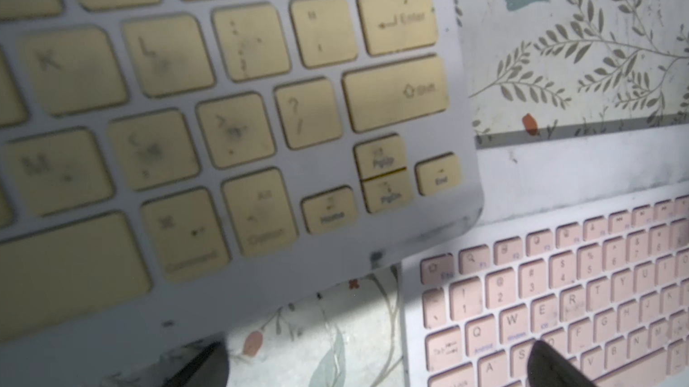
For a student exercise: find the displacement, in the gripper frame, from the fingertips to the yellow-keyed keypad @ (223, 79). (in centimeters)
3.4 cm left, 7.7 cm up, 0.9 cm forward
